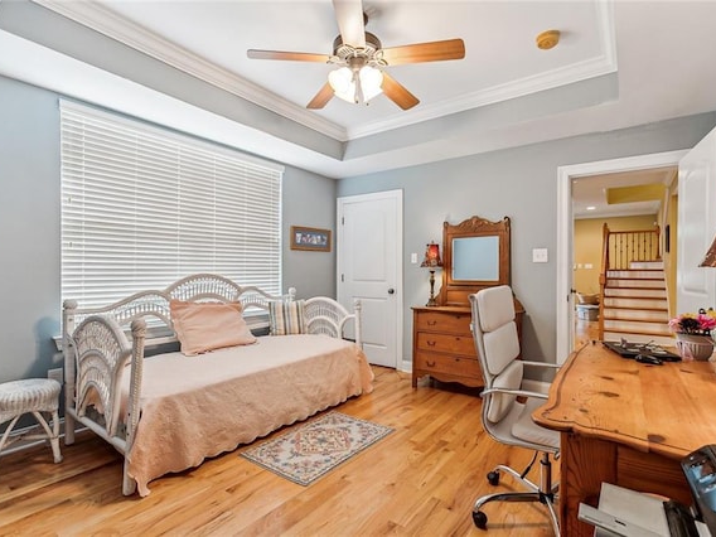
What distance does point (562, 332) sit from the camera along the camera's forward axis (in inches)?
130

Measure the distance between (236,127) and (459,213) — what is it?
230 centimetres

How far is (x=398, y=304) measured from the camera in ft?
14.2

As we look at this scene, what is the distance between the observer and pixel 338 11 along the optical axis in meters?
1.78

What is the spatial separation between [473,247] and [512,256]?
39 cm

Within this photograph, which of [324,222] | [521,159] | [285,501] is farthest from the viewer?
[324,222]

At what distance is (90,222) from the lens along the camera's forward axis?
2.78m

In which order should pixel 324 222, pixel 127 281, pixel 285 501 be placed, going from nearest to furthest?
pixel 285 501
pixel 127 281
pixel 324 222

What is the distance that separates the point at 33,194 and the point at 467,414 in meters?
3.47

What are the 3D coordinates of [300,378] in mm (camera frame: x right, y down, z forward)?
(-433, 836, 2865)

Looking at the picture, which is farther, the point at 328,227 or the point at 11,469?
the point at 328,227

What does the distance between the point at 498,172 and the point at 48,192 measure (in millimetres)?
3656

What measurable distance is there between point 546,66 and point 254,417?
127 inches

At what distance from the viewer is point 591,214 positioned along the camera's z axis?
8.92m

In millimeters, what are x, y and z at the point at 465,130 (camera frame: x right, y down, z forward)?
(942, -1204, 3264)

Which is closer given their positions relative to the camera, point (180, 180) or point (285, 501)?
point (285, 501)

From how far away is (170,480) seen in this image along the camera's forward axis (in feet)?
6.97

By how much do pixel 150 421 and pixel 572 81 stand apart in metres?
3.57

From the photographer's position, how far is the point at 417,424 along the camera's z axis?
9.33 feet

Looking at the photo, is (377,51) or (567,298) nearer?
(377,51)

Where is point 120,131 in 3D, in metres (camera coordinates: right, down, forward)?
(-1.82, -1.05, 2.94)

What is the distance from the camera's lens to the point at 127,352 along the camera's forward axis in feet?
6.53

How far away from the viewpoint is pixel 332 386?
3.13 m
